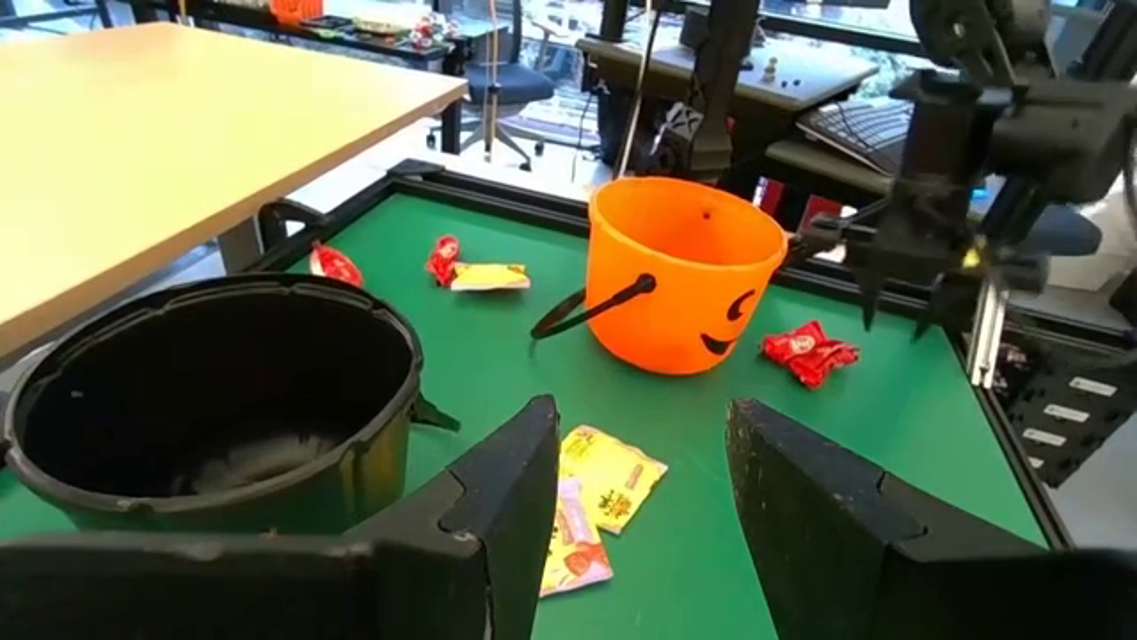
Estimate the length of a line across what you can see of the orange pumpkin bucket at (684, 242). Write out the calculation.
Real size: about 14.7 cm
Edges: (591, 247), (748, 318)
Size in the image = sqrt((748 - 591)^2 + (318 - 247)^2) = 172 px
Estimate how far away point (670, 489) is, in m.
0.430
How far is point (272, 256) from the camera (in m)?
0.581
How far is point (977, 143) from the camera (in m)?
0.418
